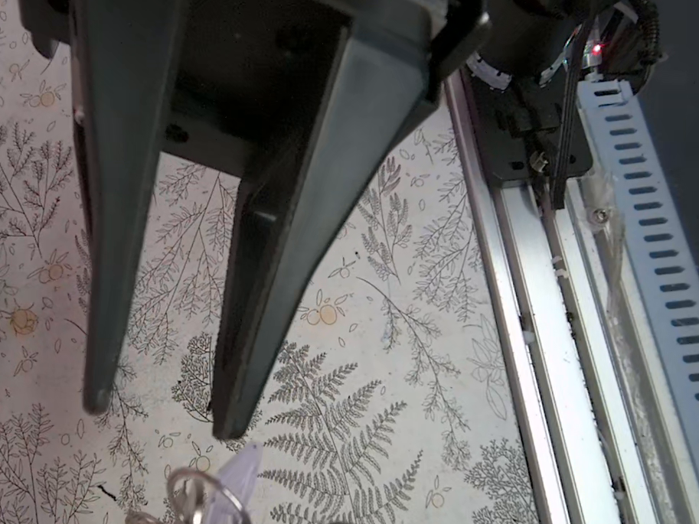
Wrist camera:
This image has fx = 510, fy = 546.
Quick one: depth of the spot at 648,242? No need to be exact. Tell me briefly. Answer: Estimated at 15 inches.
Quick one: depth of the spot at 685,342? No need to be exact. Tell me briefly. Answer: Estimated at 15 inches.
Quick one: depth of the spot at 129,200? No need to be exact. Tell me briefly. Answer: Estimated at 3 inches.
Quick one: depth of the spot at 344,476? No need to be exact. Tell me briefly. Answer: Estimated at 12 inches.
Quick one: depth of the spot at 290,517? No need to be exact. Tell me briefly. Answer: Estimated at 12 inches.
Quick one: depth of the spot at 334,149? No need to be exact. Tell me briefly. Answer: Estimated at 4 inches.
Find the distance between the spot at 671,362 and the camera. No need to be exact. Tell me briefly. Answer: Maybe 14 inches.
